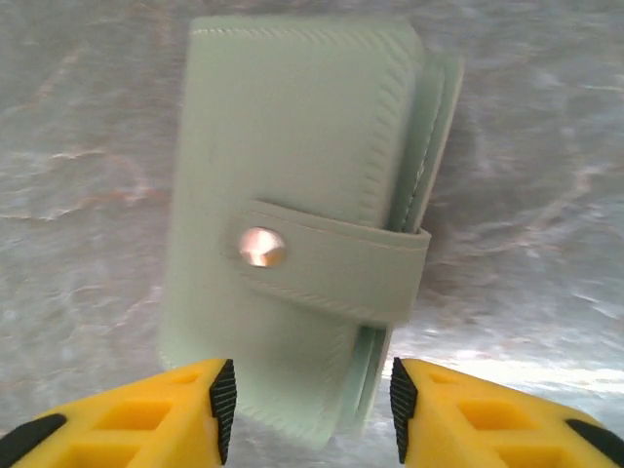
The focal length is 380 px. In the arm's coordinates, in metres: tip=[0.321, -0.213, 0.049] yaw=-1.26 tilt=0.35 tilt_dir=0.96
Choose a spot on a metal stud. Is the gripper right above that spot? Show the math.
Metal stud: at (260, 248)
Where the gripper would land: (315, 368)
Offset right in the picture ≈ -0.011 m
Offset up in the picture ≈ 0.032 m
Picture right, in the arm's axes = (cos(yaw), sin(yaw)) = (cos(-1.26), sin(-1.26)) = (0.306, -0.952)
Picture up, in the arm's axes = (-sin(yaw), cos(yaw)) = (0.952, 0.306)
Move = offset right × picture right + offset up × picture up = -0.011 × (0.306, -0.952) + 0.032 × (0.952, 0.306) = (0.027, 0.020) m
Target = tip + move = (0.321, -0.213) + (0.027, 0.020) = (0.348, -0.193) m
Distance to move = √(0.027² + 0.020²) = 0.034 m
Lined up (within 0.02 m)? 0.034 ≥ 0.02, so no
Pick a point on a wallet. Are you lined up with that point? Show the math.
Wallet: at (317, 117)
Where the gripper would land: (315, 368)
Offset right in the picture ≈ 0.003 m
Offset up in the picture ≈ 0.060 m
Picture right, in the arm's axes = (cos(yaw), sin(yaw)) = (cos(-1.26), sin(-1.26)) = (0.306, -0.952)
Picture up, in the arm's axes = (-sin(yaw), cos(yaw)) = (0.952, 0.306)
Move = offset right × picture right + offset up × picture up = 0.003 × (0.306, -0.952) + 0.060 × (0.952, 0.306) = (0.058, 0.016) m
Target = tip + move = (0.321, -0.213) + (0.058, 0.016) = (0.379, -0.197) m
Distance to move = √(0.058² + 0.016²) = 0.060 m
Lined up (within 0.02 m)? 0.060 ≥ 0.02, so no
